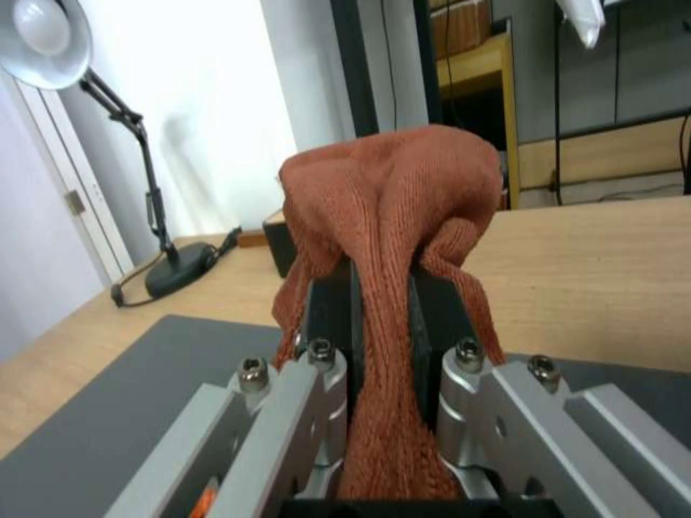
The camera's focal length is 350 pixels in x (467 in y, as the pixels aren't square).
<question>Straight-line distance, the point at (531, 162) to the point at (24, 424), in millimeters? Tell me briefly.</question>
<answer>Close to 2439 mm.</answer>
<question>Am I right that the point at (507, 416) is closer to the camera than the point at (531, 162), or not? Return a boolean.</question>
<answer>true</answer>
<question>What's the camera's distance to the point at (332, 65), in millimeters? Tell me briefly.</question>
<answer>759 mm, roughly.</answer>
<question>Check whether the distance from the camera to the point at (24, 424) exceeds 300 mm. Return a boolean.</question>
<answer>true</answer>
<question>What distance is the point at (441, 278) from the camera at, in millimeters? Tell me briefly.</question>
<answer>Looks like 113 mm.</answer>
